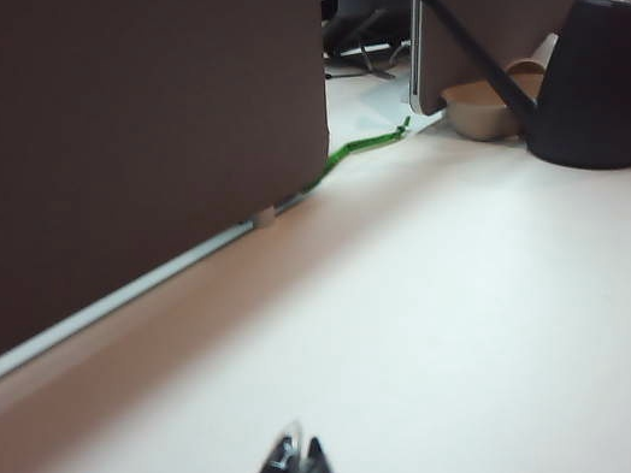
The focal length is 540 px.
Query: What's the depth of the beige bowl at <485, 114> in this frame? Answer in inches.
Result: 27.7 inches
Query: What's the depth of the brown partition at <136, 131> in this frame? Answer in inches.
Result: 15.7 inches
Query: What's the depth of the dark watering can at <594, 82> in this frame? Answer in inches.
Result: 23.3 inches
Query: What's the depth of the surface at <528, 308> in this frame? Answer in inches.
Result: 16.3 inches
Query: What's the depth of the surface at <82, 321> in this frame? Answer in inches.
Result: 17.3 inches
